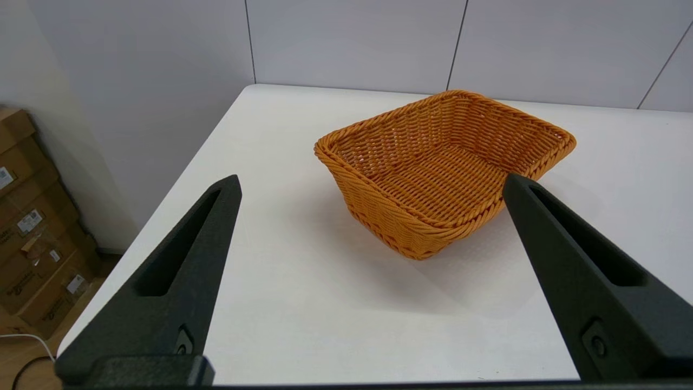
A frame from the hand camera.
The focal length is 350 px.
Q: In this photo, does the spot at pixel x=82, y=105 lie less than 36cm from the point the shot was taken from?
A: No.
Q: i need the depth for the spot at pixel x=566, y=126
Round it. Reply in plain English.
A: The range from the camera to the spot at pixel x=566, y=126 is 63cm.
Q: What's the z-distance of the spot at pixel x=412, y=248 from the camera? Round it. Reply in plain English.
A: Relative to the camera, the spot at pixel x=412, y=248 sits at a depth of 35cm.
Q: Compute the depth of the spot at pixel x=8, y=261 in camera coordinates. Round it. Reply in plain English.
A: In camera coordinates, the spot at pixel x=8, y=261 has a depth of 76cm.
